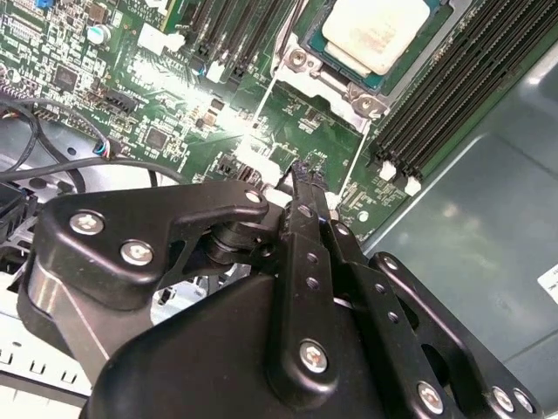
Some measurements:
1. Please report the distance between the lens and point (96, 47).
18.8 centimeters, roughly.
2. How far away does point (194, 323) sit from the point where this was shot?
Estimated at 6.4 centimeters.
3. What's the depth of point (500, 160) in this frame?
Its depth is about 18.5 centimeters.
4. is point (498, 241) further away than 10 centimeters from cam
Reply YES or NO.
YES
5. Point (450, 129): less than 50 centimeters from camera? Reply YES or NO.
YES
